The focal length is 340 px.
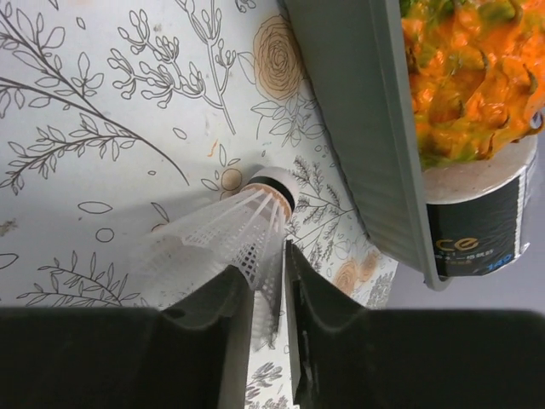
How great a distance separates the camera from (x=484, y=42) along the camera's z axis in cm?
13.5

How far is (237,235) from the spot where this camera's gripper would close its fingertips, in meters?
0.03

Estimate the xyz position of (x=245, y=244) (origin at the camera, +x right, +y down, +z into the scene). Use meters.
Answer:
(-0.010, 0.014, 0.127)

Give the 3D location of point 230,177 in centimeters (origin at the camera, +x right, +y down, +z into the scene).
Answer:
(-2.0, -1.5, 16.0)

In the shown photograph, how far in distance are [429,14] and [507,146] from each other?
101 millimetres

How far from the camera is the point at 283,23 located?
0.532 ft

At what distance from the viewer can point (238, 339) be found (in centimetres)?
7.4

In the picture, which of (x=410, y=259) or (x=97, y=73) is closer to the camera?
(x=97, y=73)

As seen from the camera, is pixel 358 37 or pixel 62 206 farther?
pixel 358 37

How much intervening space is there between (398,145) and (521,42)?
61 mm

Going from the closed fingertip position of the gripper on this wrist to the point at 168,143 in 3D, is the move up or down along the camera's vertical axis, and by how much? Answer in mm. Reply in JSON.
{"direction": "up", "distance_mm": 45}

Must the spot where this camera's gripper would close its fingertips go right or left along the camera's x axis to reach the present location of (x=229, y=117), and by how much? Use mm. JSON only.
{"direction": "left", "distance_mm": 18}

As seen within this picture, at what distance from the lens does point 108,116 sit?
0.11 metres

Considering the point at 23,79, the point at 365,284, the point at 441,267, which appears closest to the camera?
the point at 23,79

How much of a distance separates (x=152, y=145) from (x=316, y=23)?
3.45 inches

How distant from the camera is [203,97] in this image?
0.457ft

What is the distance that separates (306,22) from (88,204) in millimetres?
119

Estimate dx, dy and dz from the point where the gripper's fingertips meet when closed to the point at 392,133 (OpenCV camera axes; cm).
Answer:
(5.6, -5.3, 0.2)

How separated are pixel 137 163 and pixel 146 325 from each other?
103mm

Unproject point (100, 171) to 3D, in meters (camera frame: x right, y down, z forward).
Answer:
(-0.060, -0.013, 0.116)

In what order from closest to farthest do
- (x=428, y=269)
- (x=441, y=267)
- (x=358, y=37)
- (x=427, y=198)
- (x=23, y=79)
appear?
1. (x=23, y=79)
2. (x=358, y=37)
3. (x=427, y=198)
4. (x=428, y=269)
5. (x=441, y=267)

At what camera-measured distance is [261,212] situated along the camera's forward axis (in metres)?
0.14

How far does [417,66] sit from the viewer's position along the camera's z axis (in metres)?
0.14

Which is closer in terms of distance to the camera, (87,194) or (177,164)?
(87,194)

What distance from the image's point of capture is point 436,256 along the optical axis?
0.25 m

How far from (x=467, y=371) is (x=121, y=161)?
0.12m

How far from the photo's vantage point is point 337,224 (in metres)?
0.24
